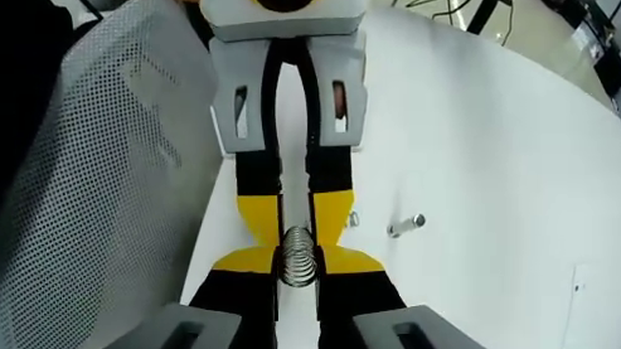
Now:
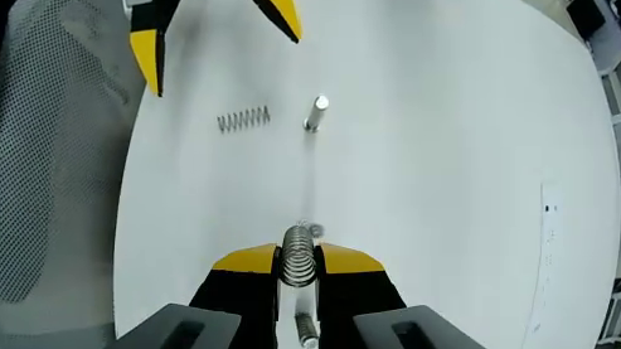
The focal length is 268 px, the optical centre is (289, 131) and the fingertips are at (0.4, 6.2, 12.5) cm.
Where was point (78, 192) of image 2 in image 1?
[132, 263]
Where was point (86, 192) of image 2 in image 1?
[141, 263]
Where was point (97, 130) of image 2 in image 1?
[157, 202]
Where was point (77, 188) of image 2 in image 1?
[131, 259]
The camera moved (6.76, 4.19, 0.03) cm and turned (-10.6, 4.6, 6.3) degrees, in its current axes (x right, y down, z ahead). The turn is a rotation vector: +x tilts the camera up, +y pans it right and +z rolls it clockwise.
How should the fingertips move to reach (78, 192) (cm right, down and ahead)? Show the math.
Same point in image 1: (132, 263)
Lens distortion: too large to triangulate
Depth by eye ≈ 20.9 cm
Right of the camera ≈ -22.0 cm
Down from the camera ≈ 6.3 cm
From the fingertips = (right, down, depth) − fingertips = (-22.0, 6.3, 20.9) − (0.4, 6.2, 12.5) = (-22.4, 0.1, 8.4) cm
Between the fingers? no
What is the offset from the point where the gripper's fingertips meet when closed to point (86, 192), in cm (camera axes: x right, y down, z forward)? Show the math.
Same point in image 1: (141, 263)
Lens distortion: too large to triangulate
Depth by eye ≈ 21.8 cm
Right of the camera ≈ -21.6 cm
Down from the camera ≈ 6.4 cm
From the fingertips = (right, down, depth) − fingertips = (-21.6, 6.4, 21.8) − (0.4, 6.2, 12.5) = (-22.0, 0.2, 9.3) cm
Between the fingers? no
